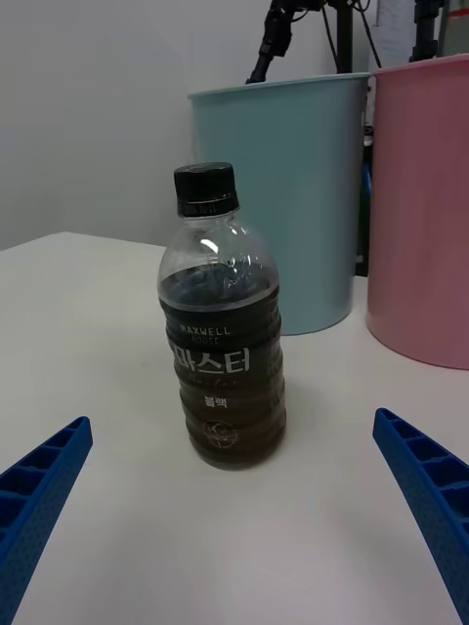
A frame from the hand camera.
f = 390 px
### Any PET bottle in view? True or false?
True

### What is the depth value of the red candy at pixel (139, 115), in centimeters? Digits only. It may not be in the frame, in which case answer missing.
missing

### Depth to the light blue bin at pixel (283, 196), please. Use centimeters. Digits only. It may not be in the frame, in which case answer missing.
31.7

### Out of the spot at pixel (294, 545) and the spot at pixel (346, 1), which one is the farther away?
spot at pixel (346, 1)

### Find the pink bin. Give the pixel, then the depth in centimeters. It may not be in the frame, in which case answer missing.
(423, 210), 27.3 cm

